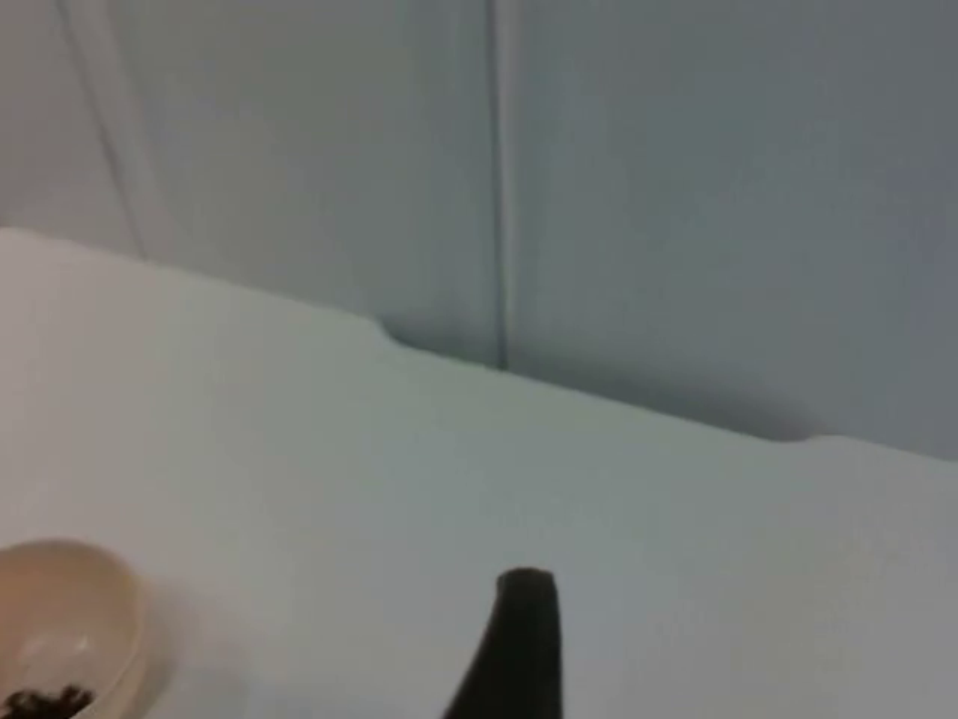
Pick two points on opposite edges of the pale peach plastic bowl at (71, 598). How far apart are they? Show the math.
Real size ≈ 9.1 cm
Opposite edges: (73, 541), (73, 683)
Size in the image = 683 − 541 = 142 px
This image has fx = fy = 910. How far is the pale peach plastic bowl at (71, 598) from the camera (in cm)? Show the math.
Depth = focal length × real size ÷ size in the image = 910 × 9.1 ÷ 142 = 58.3 cm
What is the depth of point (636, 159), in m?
0.641
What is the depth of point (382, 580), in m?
0.629
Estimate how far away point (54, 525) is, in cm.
67.4
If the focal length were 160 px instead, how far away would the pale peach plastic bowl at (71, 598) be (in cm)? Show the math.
Depth = focal length × real size ÷ size in the image = 160 × 9.1 ÷ 142 = 10.3 cm
